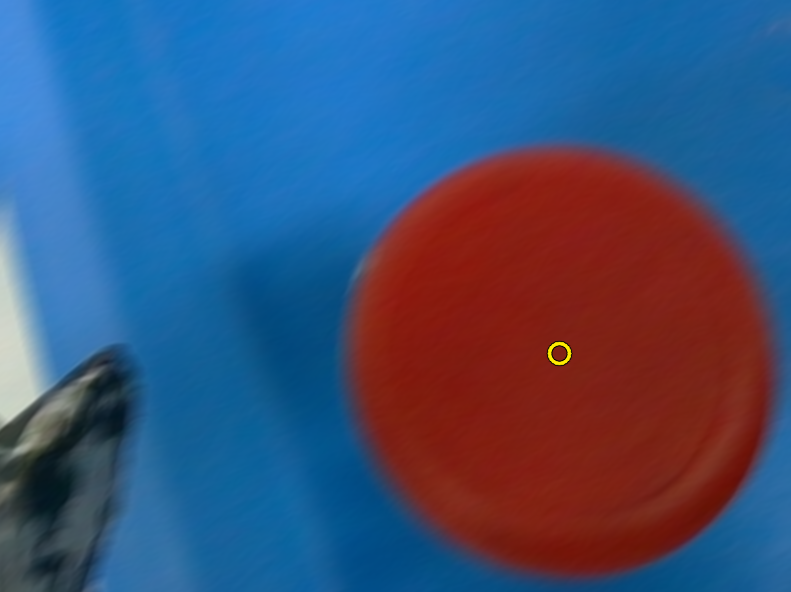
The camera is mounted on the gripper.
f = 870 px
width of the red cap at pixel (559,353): 39 mm.
